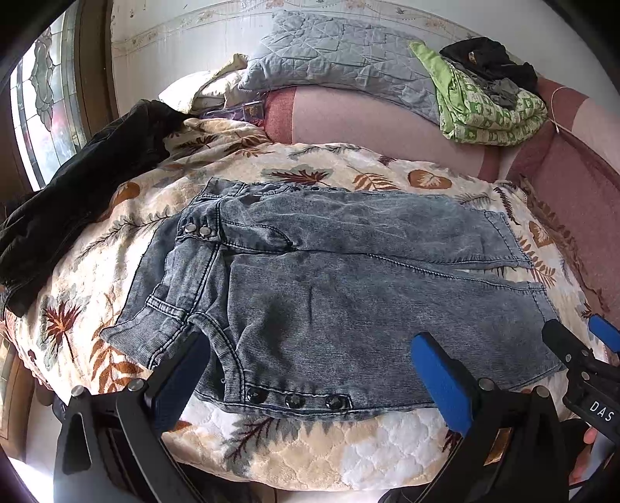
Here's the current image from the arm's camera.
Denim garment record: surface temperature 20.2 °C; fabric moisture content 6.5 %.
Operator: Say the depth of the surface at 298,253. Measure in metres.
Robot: 0.297m
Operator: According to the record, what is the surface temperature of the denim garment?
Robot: The recorded surface temperature of the denim garment is 20.2 °C.
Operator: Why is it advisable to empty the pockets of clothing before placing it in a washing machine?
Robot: Items left in pockets may be damaged, may harm the machine or may leave residue on the laundry.
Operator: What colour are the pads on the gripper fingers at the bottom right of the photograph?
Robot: Blue and black.
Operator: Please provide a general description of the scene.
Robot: A pair of denim trousers lies folded on a leaf-patterned quilt, with black gripper fingers visible in the foreground. Behind it are a pink and maroon padded surface, a grey quilt and a bright green patterned fabric. A dark garment lies on the left, near a window with decorative panes.
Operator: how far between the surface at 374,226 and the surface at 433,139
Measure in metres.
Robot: 0.505m
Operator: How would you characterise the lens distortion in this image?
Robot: The image shows a wide-angle, fisheye-like distortion, with the edges of the scene visibly curved.
